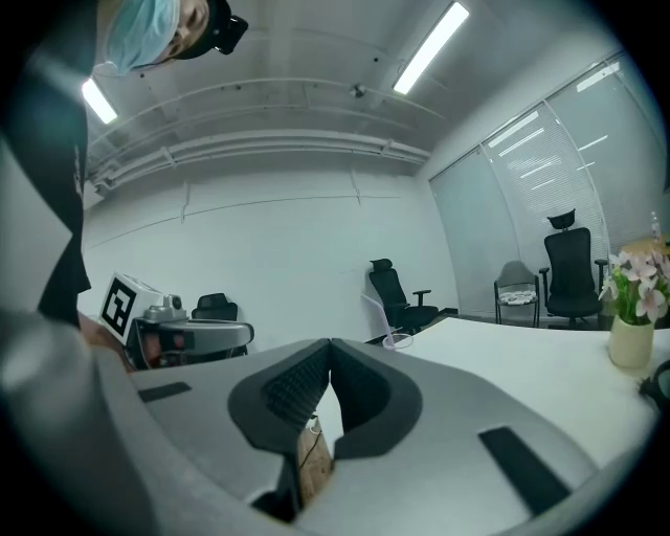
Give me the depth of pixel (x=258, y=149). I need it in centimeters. Roughly 158.1 cm.
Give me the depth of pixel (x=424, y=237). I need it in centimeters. Roughly 247.0 cm.
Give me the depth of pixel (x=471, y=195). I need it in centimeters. Roughly 174.7 cm.
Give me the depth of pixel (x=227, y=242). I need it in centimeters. Roughly 168.7 cm.
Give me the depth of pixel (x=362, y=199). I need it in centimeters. Roughly 227.7 cm.
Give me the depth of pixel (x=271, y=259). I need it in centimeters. Roughly 180.9 cm.
